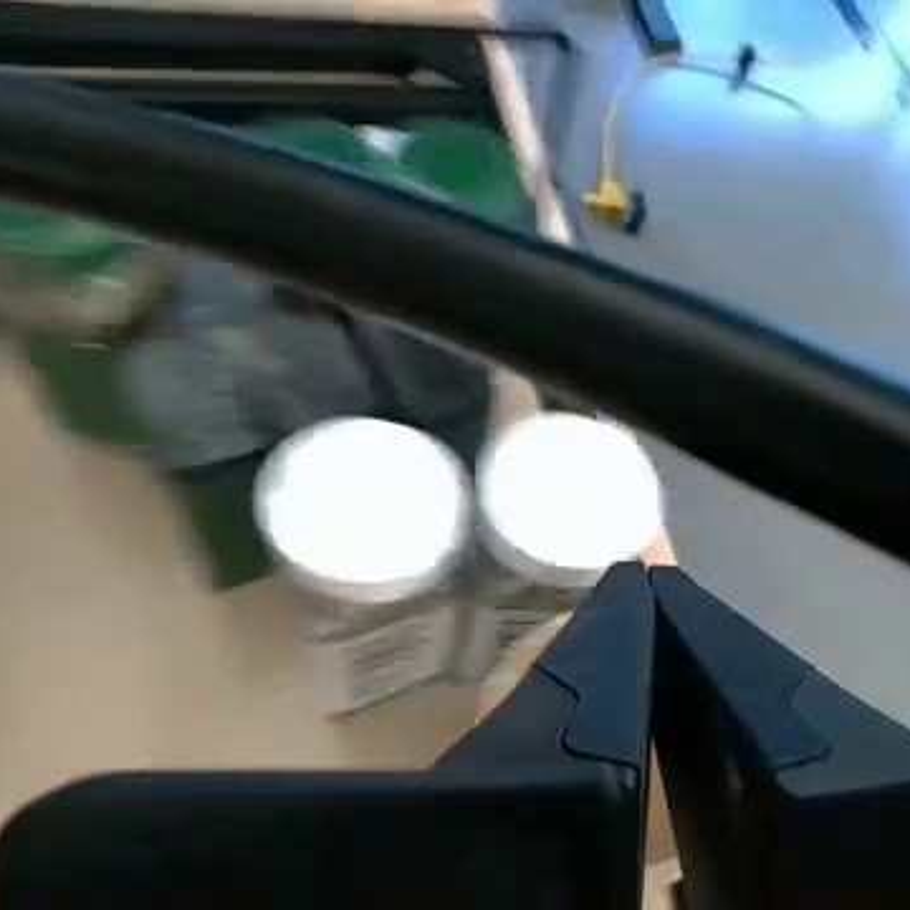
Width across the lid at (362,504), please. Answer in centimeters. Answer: 4.8 cm.
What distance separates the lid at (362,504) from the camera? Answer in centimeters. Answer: 19.0 cm.
